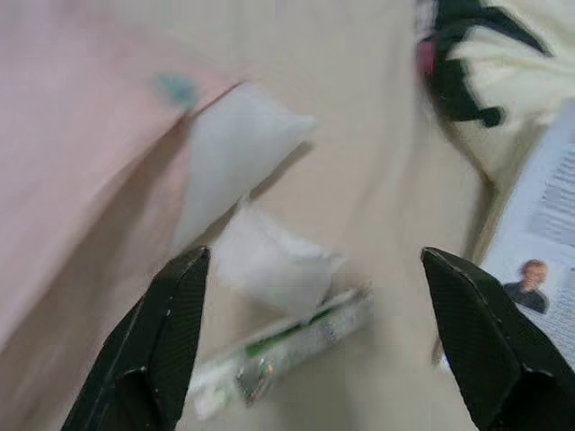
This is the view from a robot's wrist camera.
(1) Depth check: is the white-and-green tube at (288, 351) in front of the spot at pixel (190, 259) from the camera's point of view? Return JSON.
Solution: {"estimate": false}
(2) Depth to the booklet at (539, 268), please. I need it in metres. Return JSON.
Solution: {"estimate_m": 0.250}
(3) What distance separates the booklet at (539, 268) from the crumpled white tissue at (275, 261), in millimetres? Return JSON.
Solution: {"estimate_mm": 188}
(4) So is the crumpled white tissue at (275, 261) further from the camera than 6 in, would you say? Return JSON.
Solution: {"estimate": true}
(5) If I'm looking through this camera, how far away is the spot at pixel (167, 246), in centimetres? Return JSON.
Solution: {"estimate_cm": 26.7}
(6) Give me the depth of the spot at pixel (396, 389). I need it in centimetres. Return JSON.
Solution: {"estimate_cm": 25.3}
